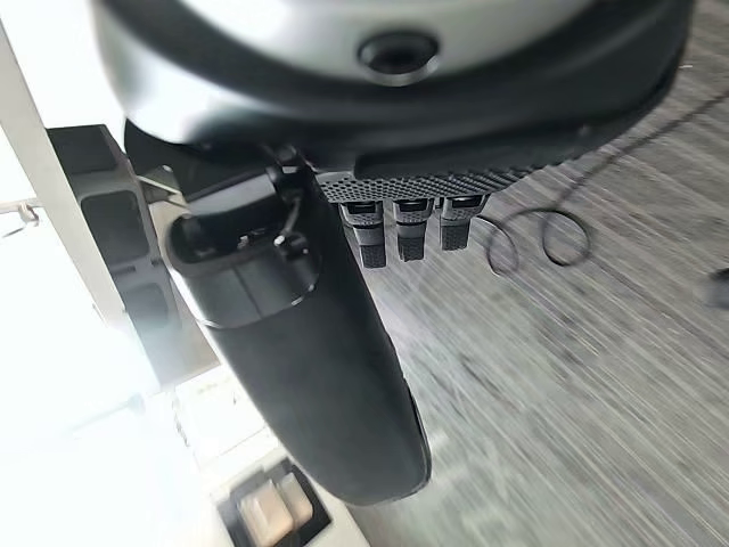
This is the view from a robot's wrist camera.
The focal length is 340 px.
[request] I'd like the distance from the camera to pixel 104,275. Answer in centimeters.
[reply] It's roughly 79.3 cm from the lens.
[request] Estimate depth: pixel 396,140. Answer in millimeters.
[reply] Estimated at 54 mm.
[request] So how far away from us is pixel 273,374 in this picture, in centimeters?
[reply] Roughly 6.5 cm.
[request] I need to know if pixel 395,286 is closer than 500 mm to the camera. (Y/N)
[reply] N
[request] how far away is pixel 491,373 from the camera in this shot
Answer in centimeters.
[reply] It's about 83.3 cm away.
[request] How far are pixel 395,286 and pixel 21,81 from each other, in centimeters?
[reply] Looks like 84.9 cm.
